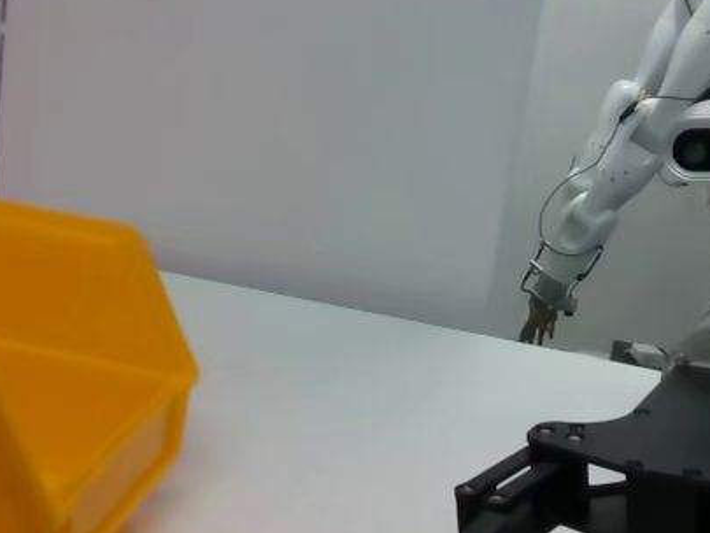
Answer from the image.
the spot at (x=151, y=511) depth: 47.8 cm.
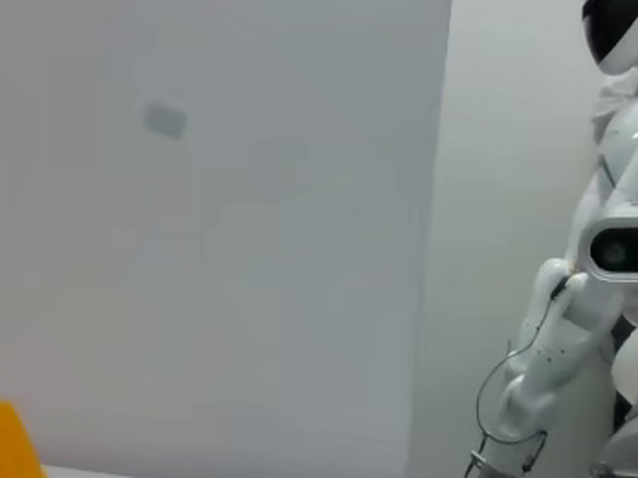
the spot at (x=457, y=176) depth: 255.4 cm.
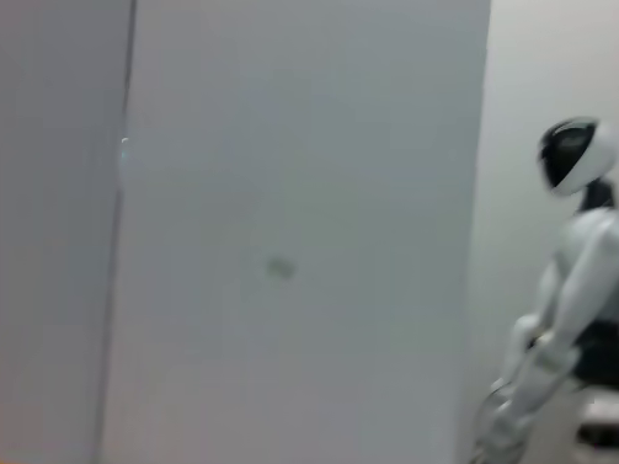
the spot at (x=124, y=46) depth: 86.2 cm.
